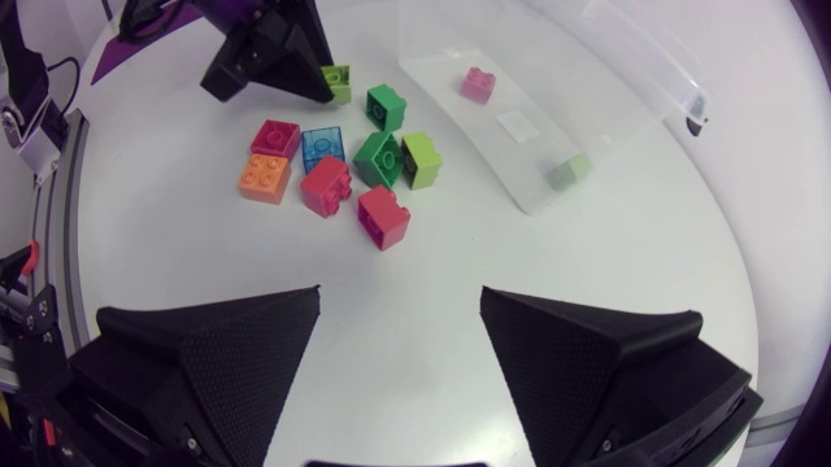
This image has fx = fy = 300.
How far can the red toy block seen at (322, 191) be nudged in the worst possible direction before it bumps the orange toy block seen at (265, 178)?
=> around 0.8 in
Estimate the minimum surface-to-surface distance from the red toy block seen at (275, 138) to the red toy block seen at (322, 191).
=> around 1.3 in
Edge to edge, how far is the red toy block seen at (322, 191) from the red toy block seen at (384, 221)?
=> around 0.6 in
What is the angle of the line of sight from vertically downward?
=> around 25°
